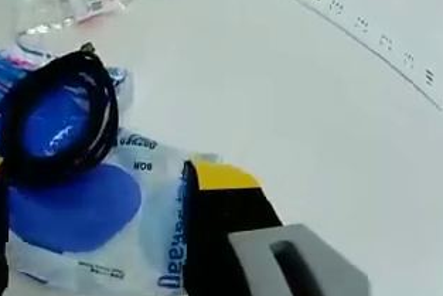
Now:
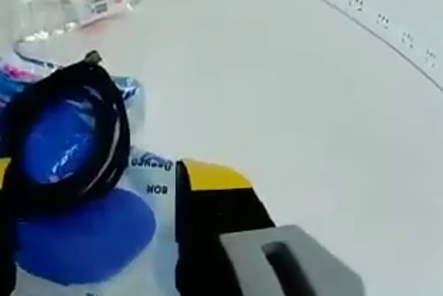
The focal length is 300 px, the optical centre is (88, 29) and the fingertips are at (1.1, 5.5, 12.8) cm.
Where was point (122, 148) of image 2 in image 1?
[111, 127]
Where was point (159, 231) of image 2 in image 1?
[144, 204]
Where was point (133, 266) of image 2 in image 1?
[121, 236]
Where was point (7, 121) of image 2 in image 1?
[9, 105]
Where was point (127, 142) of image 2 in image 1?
[116, 123]
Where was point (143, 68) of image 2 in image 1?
[135, 63]
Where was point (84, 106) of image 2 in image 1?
[79, 92]
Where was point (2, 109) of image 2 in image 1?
[4, 94]
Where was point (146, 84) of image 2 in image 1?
[135, 73]
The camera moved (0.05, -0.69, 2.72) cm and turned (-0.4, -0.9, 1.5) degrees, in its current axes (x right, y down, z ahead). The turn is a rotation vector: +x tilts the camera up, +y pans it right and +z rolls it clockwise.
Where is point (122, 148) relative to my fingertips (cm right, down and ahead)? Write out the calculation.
Same point in image 1: (111, 127)
Lens distortion: too large to triangulate
Estimated depth ≈ 16.0 cm
Right of the camera ≈ 1.9 cm
Down from the camera ≈ 6.7 cm
From the fingertips = (right, down, depth) - fingertips = (1.9, 6.7, 16.0) - (1.1, 5.5, 12.8) = (0.8, 1.2, 3.2) cm
Would the fingertips close on that exact spot? no
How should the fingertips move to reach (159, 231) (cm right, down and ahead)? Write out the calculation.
Same point in image 1: (144, 204)
Lens distortion: too large to triangulate
Estimated depth ≈ 14.8 cm
Right of the camera ≈ 4.3 cm
Down from the camera ≈ 12.3 cm
From the fingertips = (right, down, depth) - fingertips = (4.3, 12.3, 14.8) - (1.1, 5.5, 12.8) = (3.2, 6.8, 2.0) cm
Would the fingertips close on that exact spot? no
